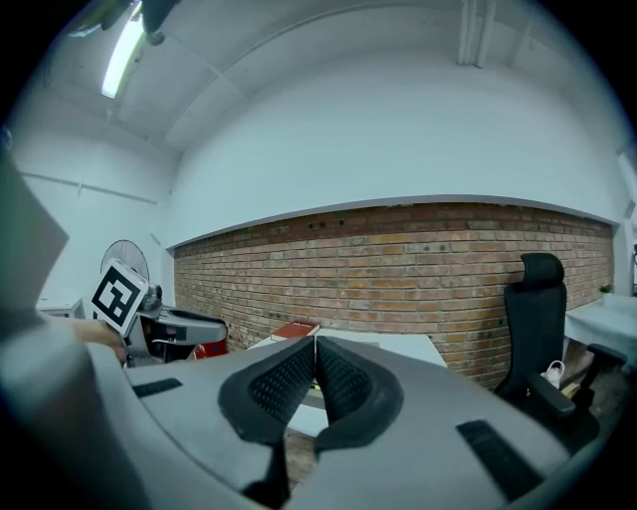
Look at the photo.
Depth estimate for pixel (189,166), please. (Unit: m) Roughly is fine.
1.44
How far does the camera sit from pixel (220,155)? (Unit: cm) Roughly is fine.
113
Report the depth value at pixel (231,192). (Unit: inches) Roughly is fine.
39
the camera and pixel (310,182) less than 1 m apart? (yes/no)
yes
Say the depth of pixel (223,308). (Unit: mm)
1143
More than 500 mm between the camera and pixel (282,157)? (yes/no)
yes
